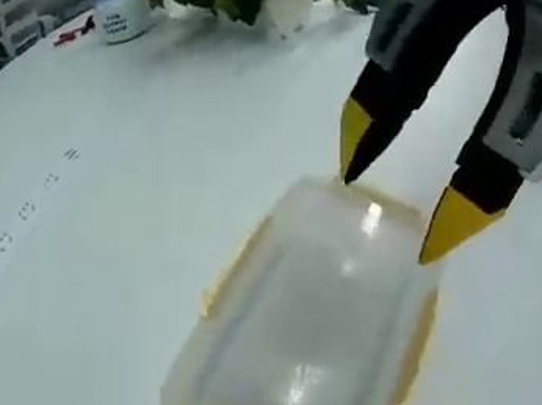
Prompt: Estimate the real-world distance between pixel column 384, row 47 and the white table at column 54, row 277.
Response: approximately 29.9 centimetres

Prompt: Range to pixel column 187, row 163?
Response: approximately 32.1 centimetres

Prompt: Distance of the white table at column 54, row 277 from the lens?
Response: approximately 24.5 centimetres

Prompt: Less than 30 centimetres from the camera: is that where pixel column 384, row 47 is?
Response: yes

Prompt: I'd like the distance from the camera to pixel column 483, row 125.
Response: approximately 10.2 centimetres

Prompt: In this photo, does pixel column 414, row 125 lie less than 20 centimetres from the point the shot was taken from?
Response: no

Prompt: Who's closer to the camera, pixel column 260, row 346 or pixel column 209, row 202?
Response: pixel column 260, row 346

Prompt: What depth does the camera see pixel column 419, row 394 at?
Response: approximately 18.6 centimetres

